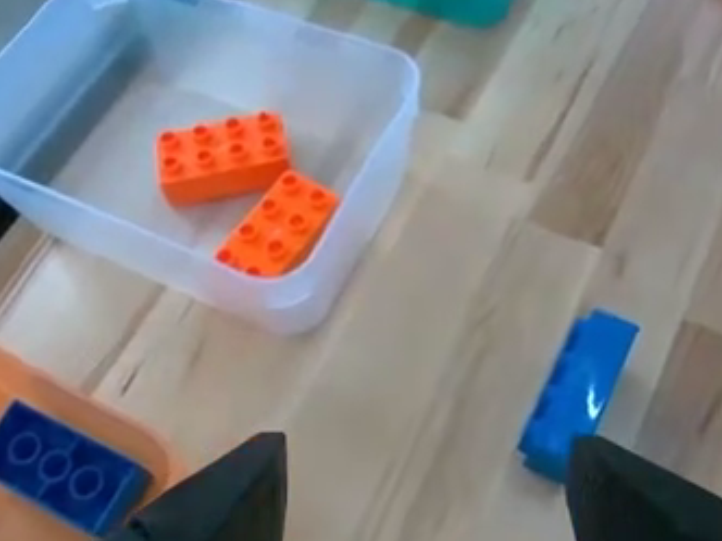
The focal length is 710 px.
Along the approach axis only, how far from the fingertips to the blue brick near <575, 396> in centimetres? Answer in JSON.
Answer:
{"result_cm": 15.2}
aim check on the blue brick near <575, 396>, tolerance 4 cm
Answer in JSON.
Answer:
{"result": false}
